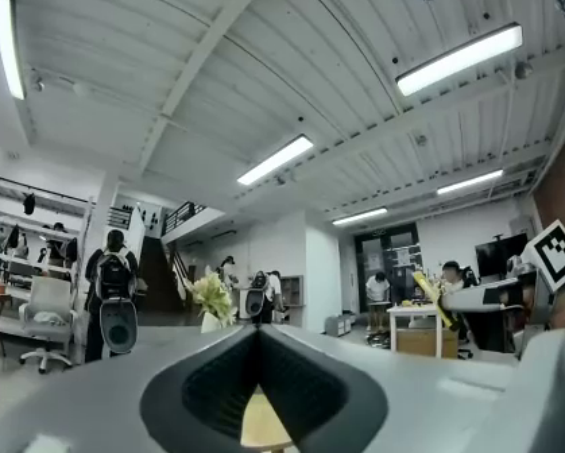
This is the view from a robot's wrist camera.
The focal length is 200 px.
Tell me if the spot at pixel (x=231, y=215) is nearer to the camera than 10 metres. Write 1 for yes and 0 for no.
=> 1
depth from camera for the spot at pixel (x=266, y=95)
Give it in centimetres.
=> ~204.0 centimetres
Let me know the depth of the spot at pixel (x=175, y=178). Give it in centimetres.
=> ~359.8 centimetres
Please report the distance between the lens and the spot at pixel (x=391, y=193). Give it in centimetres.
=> ~437.1 centimetres
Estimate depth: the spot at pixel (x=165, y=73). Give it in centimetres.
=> ~159.7 centimetres
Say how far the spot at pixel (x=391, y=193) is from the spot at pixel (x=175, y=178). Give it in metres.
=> ~4.619 metres
